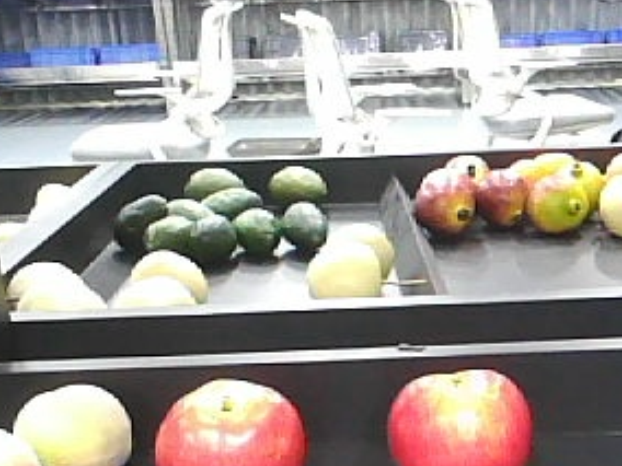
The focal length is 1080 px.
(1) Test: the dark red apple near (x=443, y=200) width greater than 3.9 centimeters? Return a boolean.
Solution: true
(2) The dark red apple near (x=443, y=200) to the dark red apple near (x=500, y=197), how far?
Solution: around 8.5 centimeters
